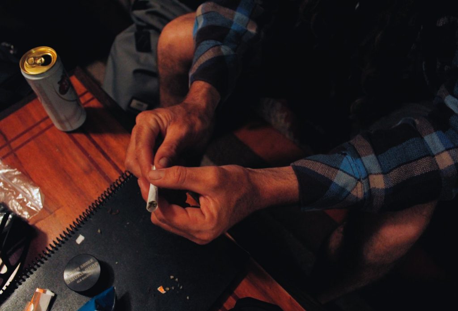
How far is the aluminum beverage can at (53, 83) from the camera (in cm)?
71.5
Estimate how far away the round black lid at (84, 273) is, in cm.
63.2
